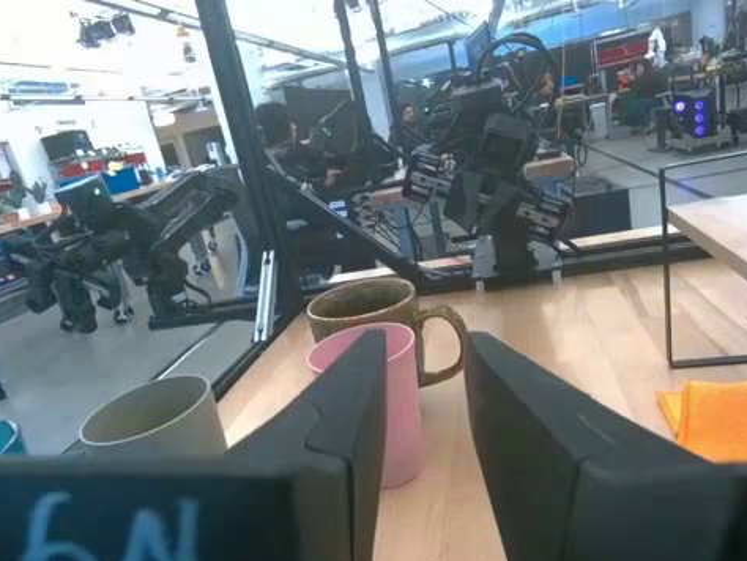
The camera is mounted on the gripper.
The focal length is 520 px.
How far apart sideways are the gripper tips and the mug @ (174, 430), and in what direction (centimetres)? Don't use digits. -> twelve centimetres to the left
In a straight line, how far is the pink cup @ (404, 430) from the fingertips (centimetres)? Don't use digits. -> twenty-nine centimetres
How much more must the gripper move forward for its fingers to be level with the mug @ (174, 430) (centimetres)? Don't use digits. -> fifteen centimetres
